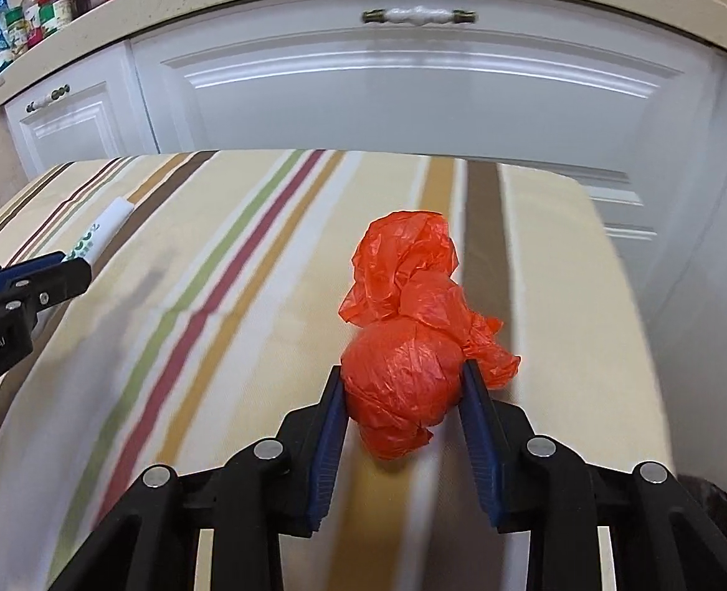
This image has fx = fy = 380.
Does the gap between the lens and the wrapper located at (103, 233) exceed 30 cm? Answer in JSON. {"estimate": false}
Measure how far the crumpled orange plastic bag located at (408, 336) and the wrapper located at (103, 233) are from each other. Report lengths in centimeters. Answer in JSON. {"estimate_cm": 17.0}
Which one is closer up, the cloth located at (199, 299) or the crumpled orange plastic bag located at (408, 336)? Answer in JSON. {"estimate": "crumpled orange plastic bag"}
